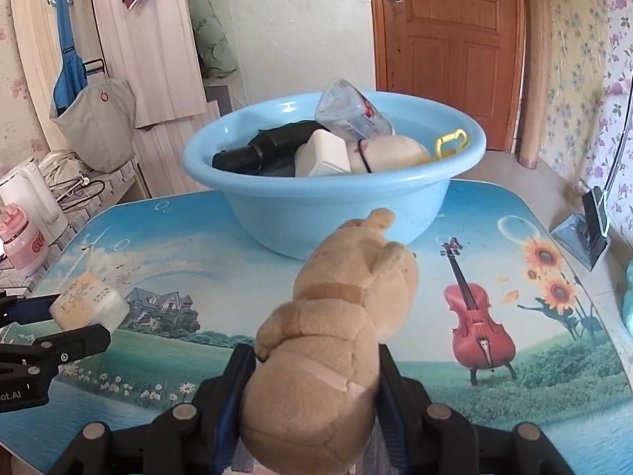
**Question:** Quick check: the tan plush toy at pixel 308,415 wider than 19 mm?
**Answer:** Yes

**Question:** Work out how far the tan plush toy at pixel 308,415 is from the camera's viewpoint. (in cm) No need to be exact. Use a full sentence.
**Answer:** The tan plush toy at pixel 308,415 has a depth from the camera of 8 cm.

